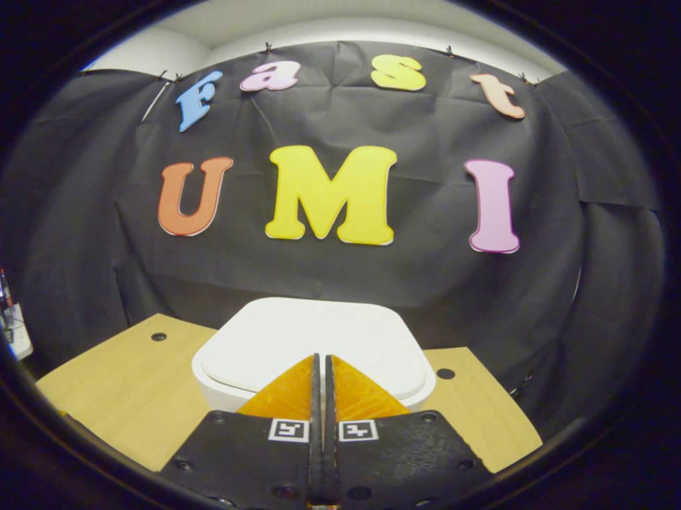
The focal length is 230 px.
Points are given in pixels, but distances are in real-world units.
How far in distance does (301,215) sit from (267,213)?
0.342ft

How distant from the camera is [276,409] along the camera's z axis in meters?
0.079

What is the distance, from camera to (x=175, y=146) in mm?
593

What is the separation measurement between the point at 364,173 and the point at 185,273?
667 millimetres

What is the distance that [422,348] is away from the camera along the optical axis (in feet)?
2.114

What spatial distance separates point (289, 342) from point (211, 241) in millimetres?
573

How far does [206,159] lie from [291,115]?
0.328 meters

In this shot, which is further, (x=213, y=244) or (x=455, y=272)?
(x=213, y=244)

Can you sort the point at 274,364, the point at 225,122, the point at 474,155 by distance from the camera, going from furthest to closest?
1. the point at 225,122
2. the point at 474,155
3. the point at 274,364

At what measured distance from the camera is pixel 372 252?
1.995 ft

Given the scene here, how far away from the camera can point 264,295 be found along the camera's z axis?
62.8 cm

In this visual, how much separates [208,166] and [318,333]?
71.3 cm

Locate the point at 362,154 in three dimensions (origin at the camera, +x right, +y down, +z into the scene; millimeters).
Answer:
(64, -317, 573)

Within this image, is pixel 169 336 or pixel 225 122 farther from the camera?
pixel 225 122

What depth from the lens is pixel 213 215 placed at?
0.617 m

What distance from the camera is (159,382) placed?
1.047ft

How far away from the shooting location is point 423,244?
0.580 m

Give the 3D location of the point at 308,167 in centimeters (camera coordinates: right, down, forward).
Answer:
(-8.7, -27.9, 58.7)

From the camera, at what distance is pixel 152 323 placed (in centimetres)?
57.4

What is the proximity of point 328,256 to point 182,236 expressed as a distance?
49.7 centimetres

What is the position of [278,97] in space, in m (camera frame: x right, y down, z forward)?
(-0.197, -0.614, 0.565)

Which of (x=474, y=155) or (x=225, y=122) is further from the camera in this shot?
(x=225, y=122)

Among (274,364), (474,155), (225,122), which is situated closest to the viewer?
(274,364)
